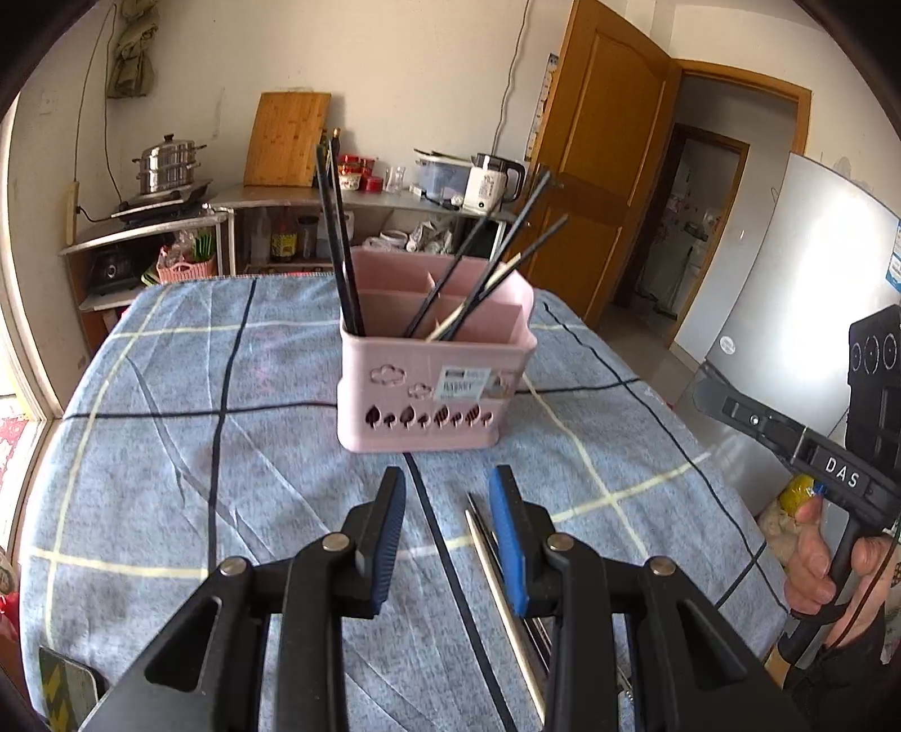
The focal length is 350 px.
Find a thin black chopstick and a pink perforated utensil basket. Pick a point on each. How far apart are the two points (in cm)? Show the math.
Thin black chopstick: pixel (433, 295), depth ≈ 25.0 cm
Pink perforated utensil basket: pixel (408, 394), depth ≈ 25.6 cm
Gap in the image plane ≈ 7.5 cm
Depth gap = 25.6 − 25.0 = 0.6 cm
Total distance = √(gap in the image plane² + depth gap²) = √(7.5² + 0.6²) = 7.5 cm
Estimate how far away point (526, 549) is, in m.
0.073
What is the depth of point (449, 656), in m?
0.164
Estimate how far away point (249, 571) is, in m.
0.065
